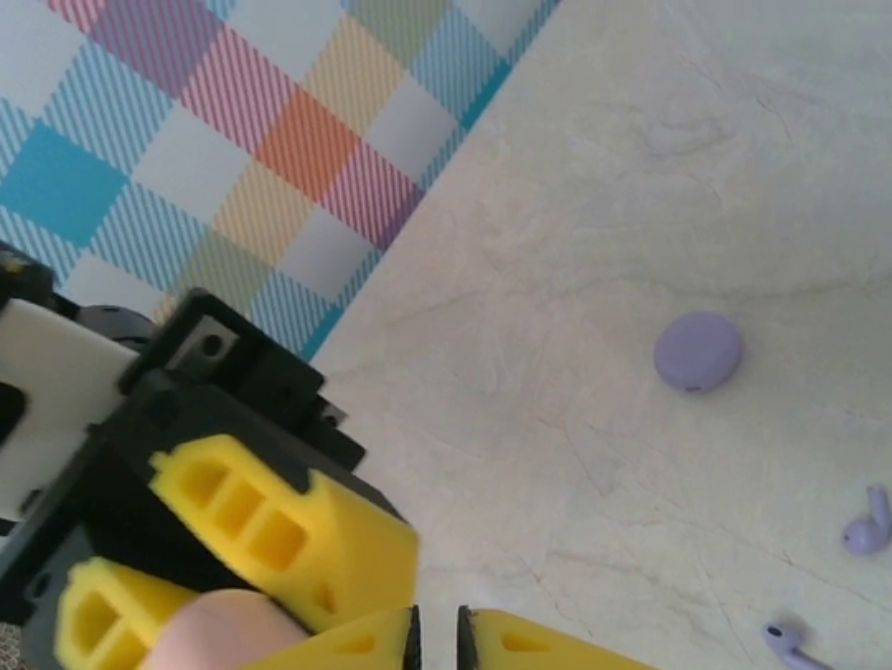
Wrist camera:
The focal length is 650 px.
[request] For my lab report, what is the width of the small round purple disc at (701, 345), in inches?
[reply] 1.9in.
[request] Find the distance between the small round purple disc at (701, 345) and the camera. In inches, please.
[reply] 14.7in.
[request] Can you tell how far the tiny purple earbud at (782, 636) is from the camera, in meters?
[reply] 0.289m.
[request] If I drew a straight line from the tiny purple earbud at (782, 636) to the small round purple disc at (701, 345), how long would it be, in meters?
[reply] 0.161m.
